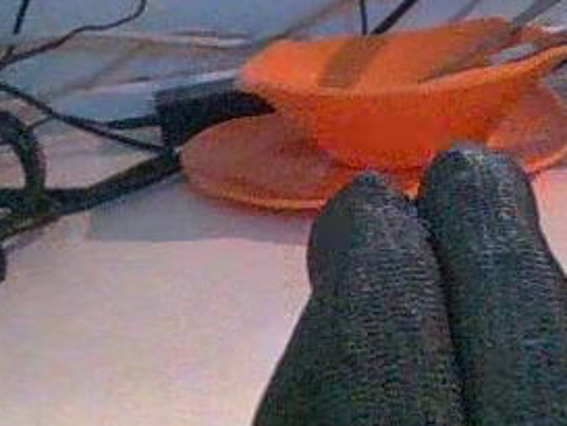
Q1. How far away does the orange bowl at (403, 92) sit from the point where this was shot, in cm?
A1. 38.7 cm

Q2. How far away does point (15, 227) sit from the point where this was shot, in cm?
A2. 42.6 cm

Q3. How far away does point (453, 404) sit from the point where this was shot, in cm?
A3. 6.3 cm

Q4. How far away does point (532, 167) sit from the point where this was shot, in cm?
A4. 42.5 cm

Q5. How far away does point (61, 11) sit from the point where this was shot, in cm?
A5. 61.7 cm

